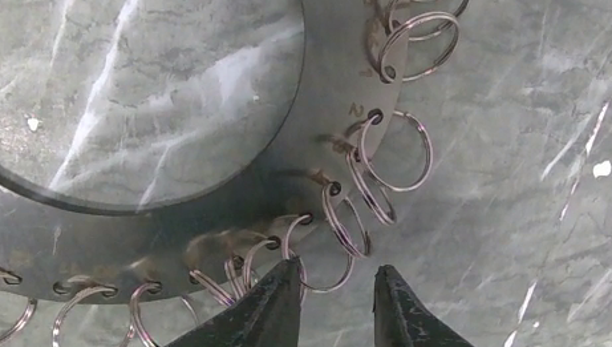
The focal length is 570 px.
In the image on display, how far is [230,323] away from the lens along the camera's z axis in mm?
100

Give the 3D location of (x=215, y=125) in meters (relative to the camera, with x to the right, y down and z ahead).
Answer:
(-0.022, -0.012, 0.149)

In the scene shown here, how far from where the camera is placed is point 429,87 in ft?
0.513

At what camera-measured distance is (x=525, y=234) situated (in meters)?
0.183

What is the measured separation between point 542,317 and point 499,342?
18 millimetres

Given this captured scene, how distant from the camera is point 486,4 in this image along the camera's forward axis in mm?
151

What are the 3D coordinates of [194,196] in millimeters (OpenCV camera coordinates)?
(-29, 6, 155)

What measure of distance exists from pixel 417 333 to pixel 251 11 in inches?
3.39

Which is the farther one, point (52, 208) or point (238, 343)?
point (52, 208)

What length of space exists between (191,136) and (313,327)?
0.237 feet

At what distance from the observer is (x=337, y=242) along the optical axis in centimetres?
16.9

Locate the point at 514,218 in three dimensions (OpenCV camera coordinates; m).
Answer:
(0.067, 0.015, 0.179)

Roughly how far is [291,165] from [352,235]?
30 mm

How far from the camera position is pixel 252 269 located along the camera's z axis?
165mm

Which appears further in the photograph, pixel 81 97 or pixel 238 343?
pixel 81 97

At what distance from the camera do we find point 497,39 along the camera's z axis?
0.509 feet

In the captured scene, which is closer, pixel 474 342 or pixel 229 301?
pixel 229 301

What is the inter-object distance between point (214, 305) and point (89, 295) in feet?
0.110

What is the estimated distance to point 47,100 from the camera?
5.48 inches

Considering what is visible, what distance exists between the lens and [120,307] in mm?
163

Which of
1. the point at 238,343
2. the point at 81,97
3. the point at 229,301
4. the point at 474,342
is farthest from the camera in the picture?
the point at 474,342

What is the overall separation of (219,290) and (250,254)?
14 millimetres

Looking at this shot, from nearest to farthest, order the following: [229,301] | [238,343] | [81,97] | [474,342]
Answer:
[238,343] < [81,97] < [229,301] < [474,342]
